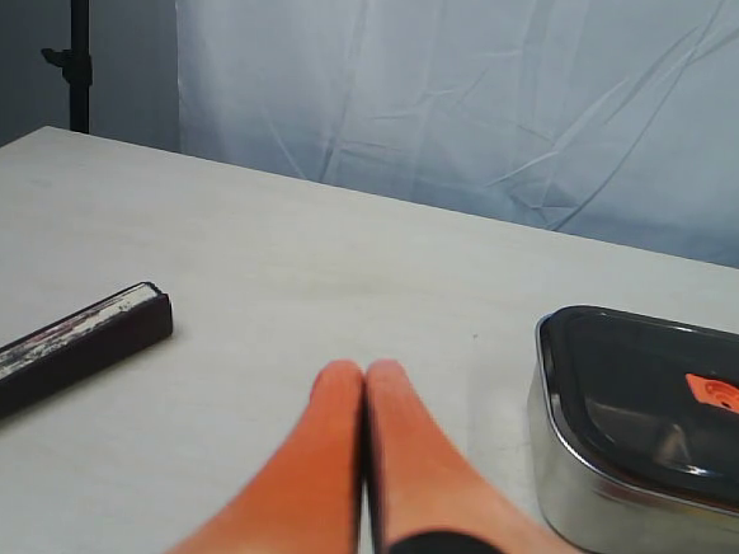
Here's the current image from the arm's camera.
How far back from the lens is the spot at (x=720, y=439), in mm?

332 millimeters

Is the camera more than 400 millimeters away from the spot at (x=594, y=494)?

no

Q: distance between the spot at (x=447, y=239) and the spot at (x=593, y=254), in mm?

162 millimeters

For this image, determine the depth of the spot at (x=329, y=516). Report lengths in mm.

70 millimeters

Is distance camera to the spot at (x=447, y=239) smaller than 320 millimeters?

no

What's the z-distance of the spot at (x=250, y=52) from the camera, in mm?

726 millimeters

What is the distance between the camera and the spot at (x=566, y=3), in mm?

654 millimeters

